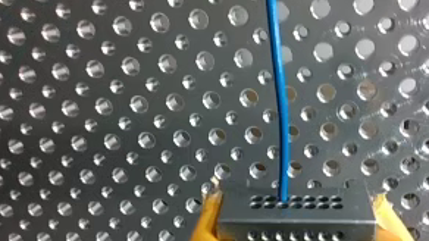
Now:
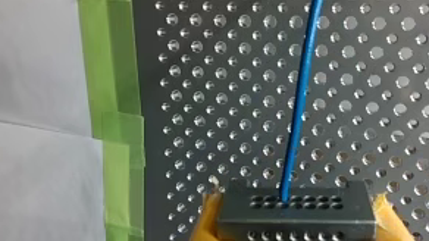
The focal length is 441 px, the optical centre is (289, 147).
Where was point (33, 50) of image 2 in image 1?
out of view
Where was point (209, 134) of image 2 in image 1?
[4, 59]
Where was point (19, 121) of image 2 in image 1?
out of view
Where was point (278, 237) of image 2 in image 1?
moved
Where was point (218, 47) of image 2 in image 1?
out of view
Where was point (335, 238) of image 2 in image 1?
moved
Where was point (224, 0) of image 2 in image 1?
out of view
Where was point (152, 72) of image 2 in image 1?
out of view
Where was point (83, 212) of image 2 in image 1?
out of view
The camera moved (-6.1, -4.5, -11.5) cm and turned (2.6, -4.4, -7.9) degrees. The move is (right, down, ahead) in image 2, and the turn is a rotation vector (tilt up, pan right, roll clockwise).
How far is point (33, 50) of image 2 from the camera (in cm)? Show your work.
Match in image 1: out of view, so can't triangulate
Depth by eye ≈ 38.9 cm
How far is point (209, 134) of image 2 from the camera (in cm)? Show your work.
Match in image 1: (4, 59)
Lens distortion: small
Without the rotation = (4, 59) rotated by (-2.6, 4.4, 7.9) degrees = (65, 49)
Disparity in x = 65 - 209 = -144 px
Pixels from centre = 65 - 289 = -224 px
Depth = (focal length × move right - pixels from centre × move ahead) / disparity = (441 × (-6.1) - (-224) × (-11.5)) / (-144) = (-2690.1 - 2576) / (-144) = -5266.1 / (-144) = 36.6 cm
